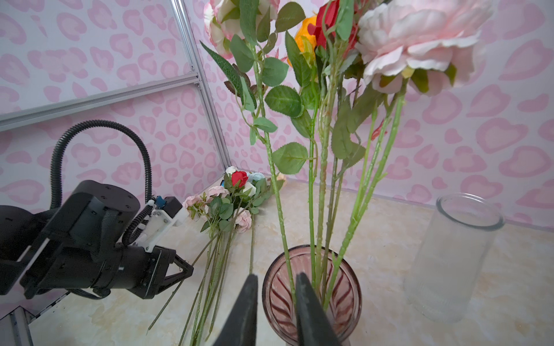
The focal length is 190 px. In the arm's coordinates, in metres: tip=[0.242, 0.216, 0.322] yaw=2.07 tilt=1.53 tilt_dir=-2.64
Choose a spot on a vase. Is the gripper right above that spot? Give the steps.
Vase: pixel (345, 305)
Going straight down, the gripper lands: below the picture
Gap right in the picture ≈ 0.051 m
Gap up in the picture ≈ 0.051 m
Picture right, in the arm's axes = (cos(yaw), sin(yaw)) = (cos(2.07), sin(2.07)) = (-0.479, 0.878)
Picture up, in the arm's axes = (-sin(yaw), cos(yaw)) = (-0.878, -0.479)
Move = gap right × picture right + gap up × picture up = 0.051 × (-0.479, 0.878) + 0.051 × (-0.878, -0.479) = (-0.069, 0.020) m
Goal = tip + move = (0.242, 0.216) + (-0.069, 0.020) = (0.173, 0.236) m
Distance to move = √((-0.069)² + 0.020²) = 0.072 m
Lined up (within 0.02 m)? 0.072 ≥ 0.02, so no
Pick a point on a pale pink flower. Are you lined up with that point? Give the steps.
Pale pink flower: pixel (418, 34)
Going straight down, the gripper lands: below the picture
Gap right in the picture ≈ 0.100 m
Gap up in the picture ≈ 0.073 m
Picture right, in the arm's axes = (cos(yaw), sin(yaw)) = (cos(2.07), sin(2.07)) = (-0.479, 0.878)
Picture up, in the arm's axes = (-sin(yaw), cos(yaw)) = (-0.878, -0.479)
Move = gap right × picture right + gap up × picture up = 0.100 × (-0.479, 0.878) + 0.073 × (-0.878, -0.479) = (-0.112, 0.053) m
Goal = tip + move = (0.242, 0.216) + (-0.112, 0.053) = (0.130, 0.269) m
Distance to move = √((-0.112)² + 0.053²) = 0.124 m
Lined up (within 0.02 m)? 0.124 ≥ 0.02, so no
